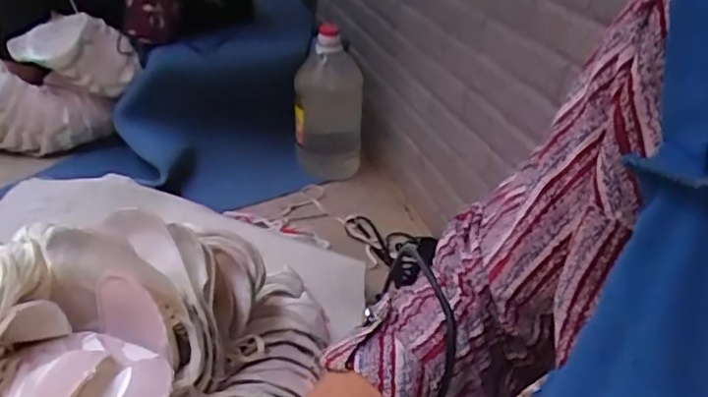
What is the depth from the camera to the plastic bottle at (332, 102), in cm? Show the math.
Edge pixels: (328, 23), (328, 181)
True span across the line of sight ≈ 36.9 cm
Span in pixels = 181 − 23 = 158 px
Focal length ≈ 620 px
Distance from the camera = focal length × true span ÷ span in pixels = 620 × 36.9 ÷ 158 = 144.8 cm
